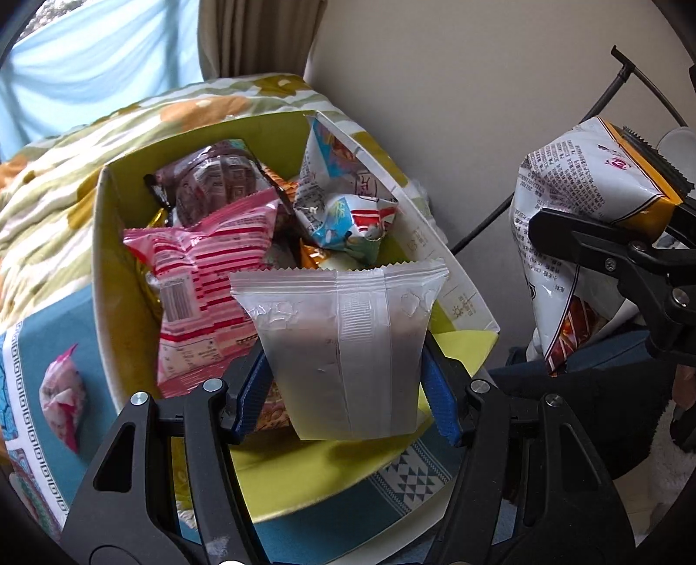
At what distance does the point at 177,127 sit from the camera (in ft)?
2.008

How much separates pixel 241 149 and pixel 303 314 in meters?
0.181

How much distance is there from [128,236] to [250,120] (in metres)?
0.189

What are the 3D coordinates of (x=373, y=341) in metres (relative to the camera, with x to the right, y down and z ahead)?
(0.009, 0.026, 0.092)

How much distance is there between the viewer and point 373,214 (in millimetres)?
190

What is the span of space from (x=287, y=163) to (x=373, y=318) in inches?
10.56

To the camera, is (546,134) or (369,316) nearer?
(369,316)

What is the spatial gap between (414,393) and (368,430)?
30 mm

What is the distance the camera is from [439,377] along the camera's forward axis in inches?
3.20

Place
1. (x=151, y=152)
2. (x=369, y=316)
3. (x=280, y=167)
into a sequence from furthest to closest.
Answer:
(x=280, y=167), (x=151, y=152), (x=369, y=316)

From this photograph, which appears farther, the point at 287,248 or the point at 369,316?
the point at 287,248

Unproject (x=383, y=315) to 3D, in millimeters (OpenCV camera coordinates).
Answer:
(13, 17, 94)

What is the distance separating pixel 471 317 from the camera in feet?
0.654

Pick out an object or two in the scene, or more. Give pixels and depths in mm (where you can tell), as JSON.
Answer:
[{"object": "frosted white snack packet", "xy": [344, 347], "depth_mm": 92}, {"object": "small pink snack packet", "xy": [60, 396]}, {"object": "brown packet", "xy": [212, 182], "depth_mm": 180}, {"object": "white-blue packet", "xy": [344, 196], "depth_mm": 198}, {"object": "teal patterned cloth", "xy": [56, 331]}, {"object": "yellow-green box", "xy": [102, 261]}]

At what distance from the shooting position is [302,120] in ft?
0.904

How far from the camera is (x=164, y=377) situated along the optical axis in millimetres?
120

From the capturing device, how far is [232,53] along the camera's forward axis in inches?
31.79

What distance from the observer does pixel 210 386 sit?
71mm
